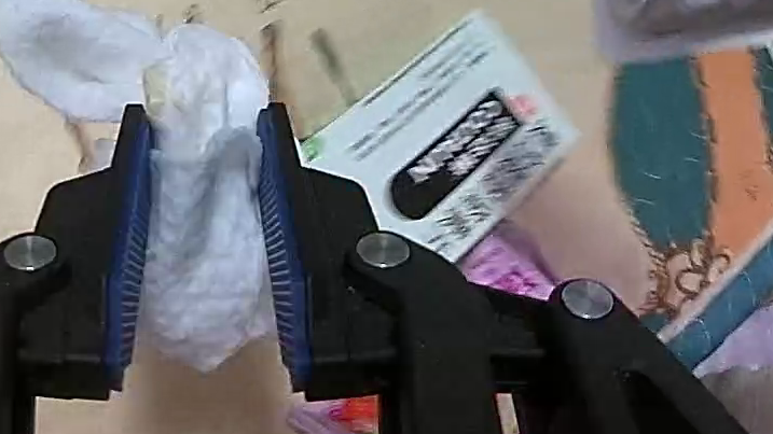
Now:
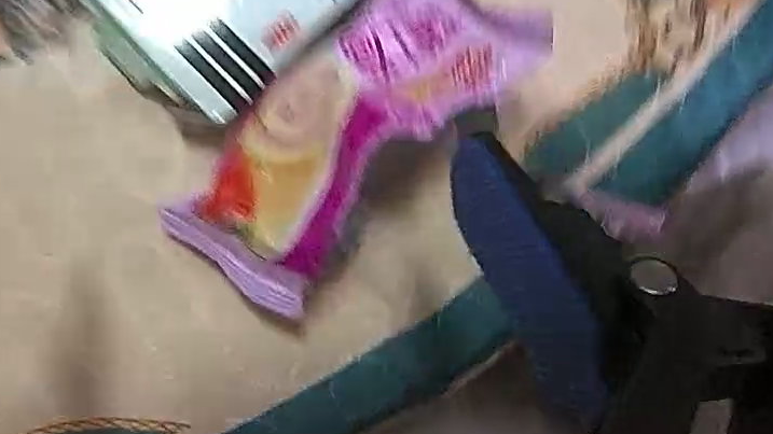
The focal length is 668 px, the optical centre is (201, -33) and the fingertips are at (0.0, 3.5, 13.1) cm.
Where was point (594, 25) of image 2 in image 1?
[625, 275]
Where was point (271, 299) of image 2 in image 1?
out of view
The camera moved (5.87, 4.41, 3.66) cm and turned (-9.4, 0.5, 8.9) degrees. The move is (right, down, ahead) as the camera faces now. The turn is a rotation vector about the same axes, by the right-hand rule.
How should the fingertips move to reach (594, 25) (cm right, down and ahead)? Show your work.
Same point in image 1: (625, 275)
Lens distortion: too large to triangulate
Depth by eye ≈ 19.4 cm
Right of the camera ≈ 13.1 cm
Down from the camera ≈ 1.9 cm
From the fingertips = (right, down, depth) - fingertips = (13.1, 1.9, 19.4) - (0.0, 3.5, 13.1) = (13.1, -1.6, 6.3) cm
Would closing now pinch that exact spot? no
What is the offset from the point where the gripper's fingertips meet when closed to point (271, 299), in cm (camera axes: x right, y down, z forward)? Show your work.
Same point in image 1: out of view, so can't triangulate
Depth by eye ≈ 16.4 cm
Right of the camera ≈ 1.9 cm
Down from the camera ≈ 9.0 cm
From the fingertips = (right, down, depth) - fingertips = (1.9, 9.0, 16.4) - (0.0, 3.5, 13.1) = (1.9, 5.5, 3.3) cm
Would closing now pinch that exact spot? no
